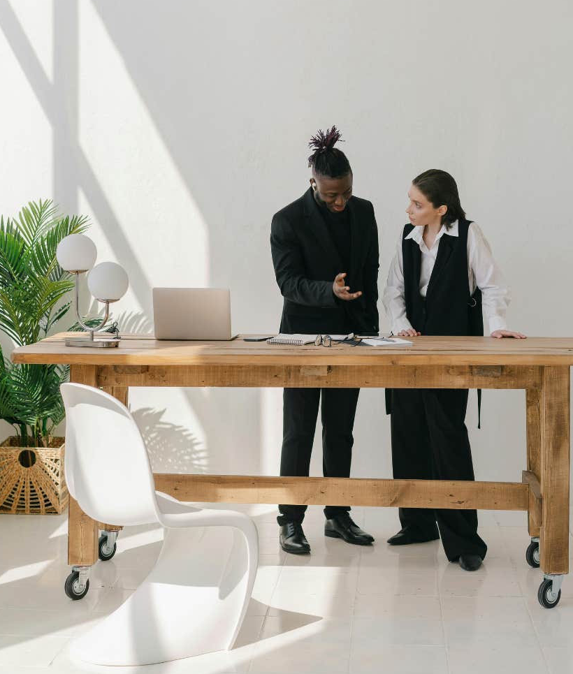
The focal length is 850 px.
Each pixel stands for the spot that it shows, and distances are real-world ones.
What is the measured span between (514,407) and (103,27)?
3016 millimetres

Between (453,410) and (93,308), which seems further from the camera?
(93,308)

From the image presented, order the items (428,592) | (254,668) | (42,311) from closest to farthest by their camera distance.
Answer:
(254,668), (428,592), (42,311)

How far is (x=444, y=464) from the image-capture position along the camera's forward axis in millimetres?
3587

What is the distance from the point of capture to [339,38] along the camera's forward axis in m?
4.44

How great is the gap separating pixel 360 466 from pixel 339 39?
90.2 inches

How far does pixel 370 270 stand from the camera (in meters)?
3.82

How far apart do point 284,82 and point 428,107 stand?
77 cm

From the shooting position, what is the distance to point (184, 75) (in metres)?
4.55

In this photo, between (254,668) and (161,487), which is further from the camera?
(161,487)

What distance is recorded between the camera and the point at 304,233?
3723mm

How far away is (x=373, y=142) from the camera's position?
447 centimetres

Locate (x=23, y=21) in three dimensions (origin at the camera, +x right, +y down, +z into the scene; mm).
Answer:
(-1422, -1707, 4581)

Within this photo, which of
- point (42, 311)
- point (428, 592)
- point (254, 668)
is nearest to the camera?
point (254, 668)

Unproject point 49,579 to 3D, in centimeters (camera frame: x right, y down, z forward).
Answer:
(-96, 98, 344)

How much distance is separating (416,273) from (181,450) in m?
1.84

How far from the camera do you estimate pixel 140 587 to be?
287 centimetres

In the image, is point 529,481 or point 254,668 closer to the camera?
point 254,668

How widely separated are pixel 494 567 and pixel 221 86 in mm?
2789

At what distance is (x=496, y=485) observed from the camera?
327 centimetres

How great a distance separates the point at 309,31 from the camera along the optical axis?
4.45 meters

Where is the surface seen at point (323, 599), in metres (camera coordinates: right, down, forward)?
(0.14, 1.00, 3.23)

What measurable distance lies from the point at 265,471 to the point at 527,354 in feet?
7.05
